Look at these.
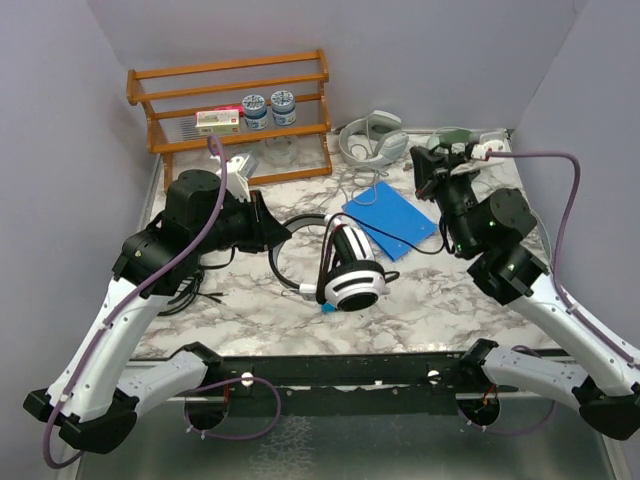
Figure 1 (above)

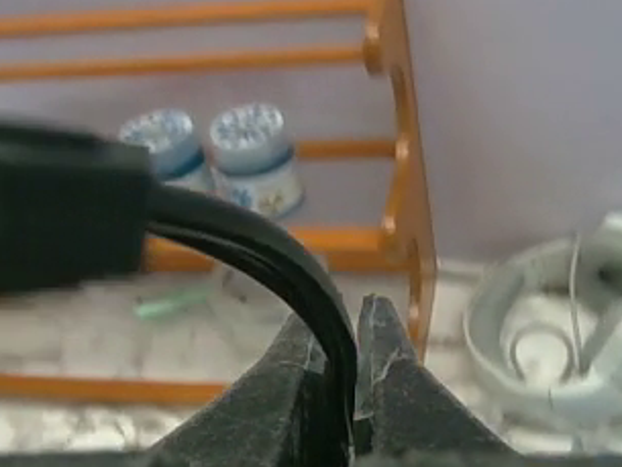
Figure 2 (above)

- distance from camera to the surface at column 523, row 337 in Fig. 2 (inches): 28
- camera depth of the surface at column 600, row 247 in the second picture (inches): 26
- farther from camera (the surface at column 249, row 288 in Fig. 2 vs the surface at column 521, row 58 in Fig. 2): surface at column 249, row 288 in Fig. 2
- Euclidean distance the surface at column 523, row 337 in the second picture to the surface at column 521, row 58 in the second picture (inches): 10
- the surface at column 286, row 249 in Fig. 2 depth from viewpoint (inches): 4
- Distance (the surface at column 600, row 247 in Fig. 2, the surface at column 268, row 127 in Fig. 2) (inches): 12
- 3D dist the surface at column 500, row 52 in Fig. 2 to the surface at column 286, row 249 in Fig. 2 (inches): 22
